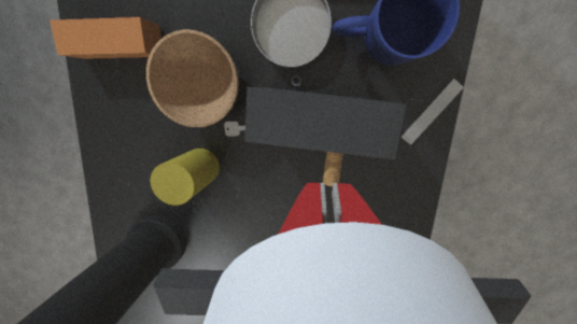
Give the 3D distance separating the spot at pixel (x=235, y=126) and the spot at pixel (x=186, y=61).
~100 mm
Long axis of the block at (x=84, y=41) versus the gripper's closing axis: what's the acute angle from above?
~2 deg
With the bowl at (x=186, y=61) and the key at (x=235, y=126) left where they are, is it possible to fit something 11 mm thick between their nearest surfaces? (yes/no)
Yes
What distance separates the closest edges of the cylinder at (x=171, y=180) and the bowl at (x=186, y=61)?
~40 mm
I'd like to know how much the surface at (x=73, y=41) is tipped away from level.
~0 deg
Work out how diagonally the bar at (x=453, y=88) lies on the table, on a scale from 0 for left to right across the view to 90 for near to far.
~53 deg
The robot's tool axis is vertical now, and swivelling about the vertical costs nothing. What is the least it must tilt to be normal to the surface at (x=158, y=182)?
~0 deg
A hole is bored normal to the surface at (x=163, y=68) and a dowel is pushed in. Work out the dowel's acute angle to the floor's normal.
~67 deg
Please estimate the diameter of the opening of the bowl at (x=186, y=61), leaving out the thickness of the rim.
~101 mm
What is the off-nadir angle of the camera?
~16 deg
